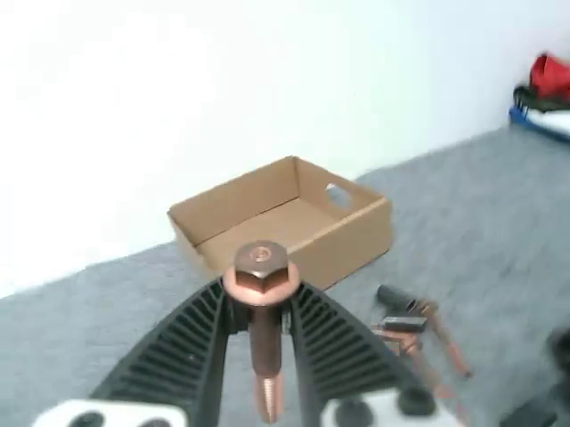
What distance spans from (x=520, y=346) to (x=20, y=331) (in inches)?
19.12

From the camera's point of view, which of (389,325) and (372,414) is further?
(389,325)

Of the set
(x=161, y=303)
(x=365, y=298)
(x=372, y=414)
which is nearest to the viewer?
(x=372, y=414)

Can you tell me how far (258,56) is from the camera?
1.627 feet

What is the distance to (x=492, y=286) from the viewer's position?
385 mm

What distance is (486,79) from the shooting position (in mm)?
629

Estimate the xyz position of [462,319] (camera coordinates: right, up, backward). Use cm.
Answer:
(15.9, -9.5, -35.8)

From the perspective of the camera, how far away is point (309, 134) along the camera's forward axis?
1.845 ft

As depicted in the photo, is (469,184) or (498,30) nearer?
(469,184)

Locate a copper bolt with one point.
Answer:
(264, 342)

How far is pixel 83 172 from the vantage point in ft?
1.562

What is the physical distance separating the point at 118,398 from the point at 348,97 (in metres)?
0.534

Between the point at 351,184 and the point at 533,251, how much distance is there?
0.655ft

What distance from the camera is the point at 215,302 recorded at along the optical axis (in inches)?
4.46

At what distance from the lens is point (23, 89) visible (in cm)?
42.0

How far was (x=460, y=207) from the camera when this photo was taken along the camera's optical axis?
0.504 meters

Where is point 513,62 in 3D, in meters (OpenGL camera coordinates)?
(0.361, 0.237, -0.634)

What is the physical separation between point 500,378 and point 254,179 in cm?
34.8
